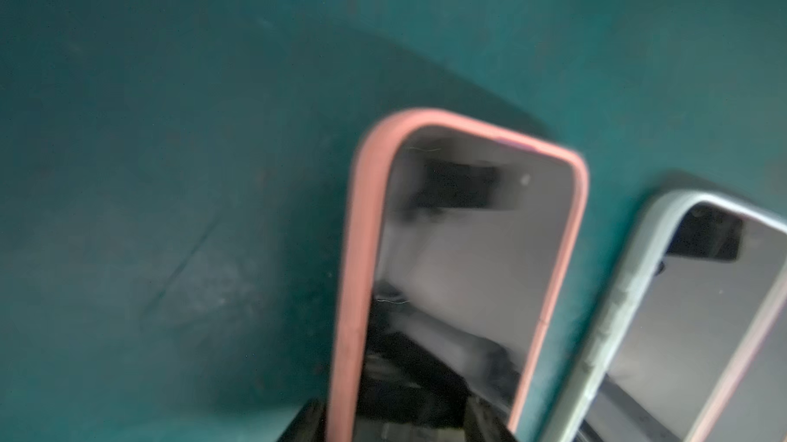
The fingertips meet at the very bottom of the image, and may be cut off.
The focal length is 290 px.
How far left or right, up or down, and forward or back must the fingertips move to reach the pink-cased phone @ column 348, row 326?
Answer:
0.013 metres to the left, then 0.038 metres up, then 0.003 metres back
